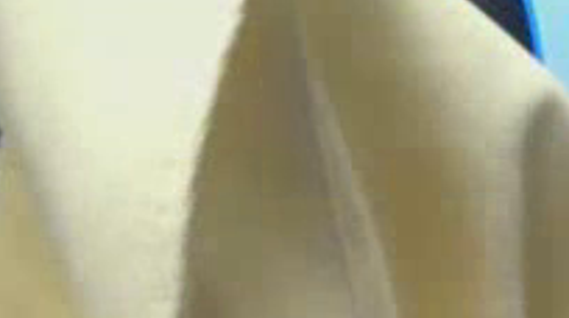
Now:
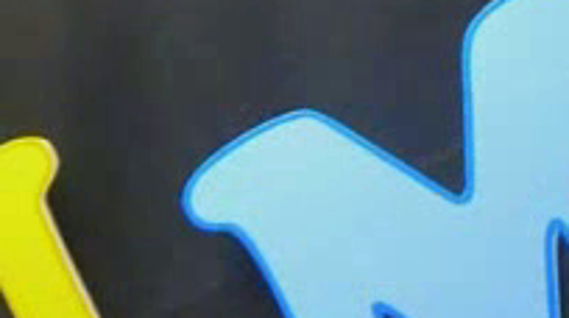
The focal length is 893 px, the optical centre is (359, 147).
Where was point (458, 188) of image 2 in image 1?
out of view
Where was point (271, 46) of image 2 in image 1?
out of view
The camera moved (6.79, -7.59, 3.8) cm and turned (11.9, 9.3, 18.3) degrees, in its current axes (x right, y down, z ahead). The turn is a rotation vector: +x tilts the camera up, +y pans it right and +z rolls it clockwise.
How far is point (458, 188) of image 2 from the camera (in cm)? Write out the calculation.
In image 1: out of view, so can't triangulate
Depth by eye: about 59.3 cm
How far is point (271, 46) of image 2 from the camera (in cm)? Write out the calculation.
In image 1: out of view, so can't triangulate
Depth by eye: about 63.8 cm
